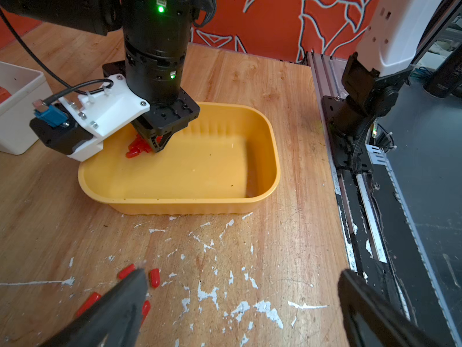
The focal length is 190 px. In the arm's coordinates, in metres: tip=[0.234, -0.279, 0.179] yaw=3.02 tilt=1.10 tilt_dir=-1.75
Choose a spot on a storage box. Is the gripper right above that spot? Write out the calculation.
Storage box: at (214, 171)
Where the gripper would land: (224, 301)
Offset right in the picture ~ -0.024 m
Offset up in the picture ~ 0.168 m
Picture right, in the arm's axes = (cos(yaw), sin(yaw)) = (cos(3.02), sin(3.02)) = (-0.993, 0.121)
Picture up, in the arm's axes = (-sin(yaw), cos(yaw)) = (-0.121, -0.993)
Move = offset right * picture right + offset up * picture up = -0.024 * (-0.993, 0.121) + 0.168 * (-0.121, -0.993) = (0.004, -0.170) m
Target = tip + move = (0.234, -0.279) + (0.004, -0.170) = (0.238, -0.449) m
Distance to move = sqrt(0.004**2 + (-0.170)**2) = 0.170 m
Lined up (within 0.02 m)? 0.170 >= 0.02, so no
